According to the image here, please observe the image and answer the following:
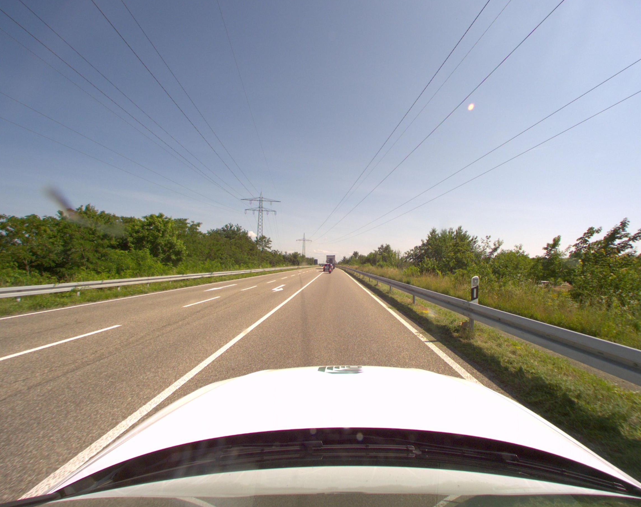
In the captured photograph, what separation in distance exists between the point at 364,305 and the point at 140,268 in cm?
1864

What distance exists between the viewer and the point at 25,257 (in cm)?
1675

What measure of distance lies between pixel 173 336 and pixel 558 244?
2454 cm

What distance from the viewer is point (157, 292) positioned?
15.1 m

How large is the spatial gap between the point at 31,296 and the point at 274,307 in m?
9.52

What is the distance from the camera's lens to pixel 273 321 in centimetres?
717

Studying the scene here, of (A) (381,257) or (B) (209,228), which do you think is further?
(B) (209,228)

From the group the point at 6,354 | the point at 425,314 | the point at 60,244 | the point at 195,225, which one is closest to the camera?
the point at 6,354

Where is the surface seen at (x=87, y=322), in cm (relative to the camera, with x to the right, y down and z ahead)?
(-611, 182, 746)

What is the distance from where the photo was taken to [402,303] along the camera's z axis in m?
9.39

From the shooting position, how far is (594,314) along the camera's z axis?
621cm

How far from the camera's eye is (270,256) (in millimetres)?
70783

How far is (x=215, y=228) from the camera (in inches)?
2726

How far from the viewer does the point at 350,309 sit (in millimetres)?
8880

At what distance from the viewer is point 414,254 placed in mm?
39880

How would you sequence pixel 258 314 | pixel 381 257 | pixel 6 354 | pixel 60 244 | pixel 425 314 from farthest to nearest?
1. pixel 381 257
2. pixel 60 244
3. pixel 258 314
4. pixel 425 314
5. pixel 6 354

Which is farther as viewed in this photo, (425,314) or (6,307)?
(6,307)

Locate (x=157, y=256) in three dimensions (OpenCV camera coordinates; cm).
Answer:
(-1596, 32, 2768)

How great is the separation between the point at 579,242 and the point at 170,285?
2532 centimetres

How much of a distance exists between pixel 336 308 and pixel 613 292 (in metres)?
8.07

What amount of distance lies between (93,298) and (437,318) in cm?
1294

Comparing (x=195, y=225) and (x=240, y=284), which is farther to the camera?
(x=195, y=225)

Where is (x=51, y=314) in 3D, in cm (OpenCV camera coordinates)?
(-811, 185, 863)
